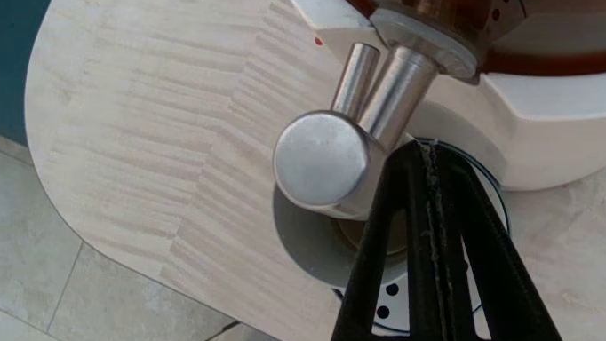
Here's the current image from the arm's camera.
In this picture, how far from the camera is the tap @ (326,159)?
around 14.0 centimetres
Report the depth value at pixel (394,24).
around 15.3 centimetres
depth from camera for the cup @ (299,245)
around 26.1 centimetres
